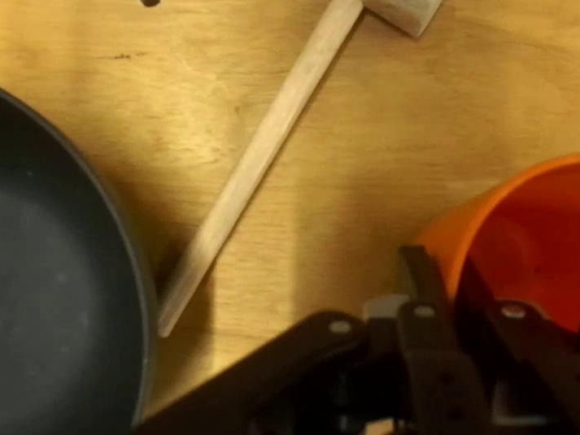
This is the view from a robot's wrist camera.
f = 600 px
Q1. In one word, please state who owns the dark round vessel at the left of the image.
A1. Unknown

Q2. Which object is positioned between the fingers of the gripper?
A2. The rim of an orange cup is between the gripper's fingers.

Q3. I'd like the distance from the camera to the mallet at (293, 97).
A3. around 22.8 centimetres

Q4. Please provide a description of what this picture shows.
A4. A black gripper is at the rim of an orange cup on a wooden surface, with a wooden mallet-like tool and a dark round vessel nearby.

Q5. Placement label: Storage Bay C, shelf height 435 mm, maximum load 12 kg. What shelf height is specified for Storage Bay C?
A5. The shelf height is 435 mm.

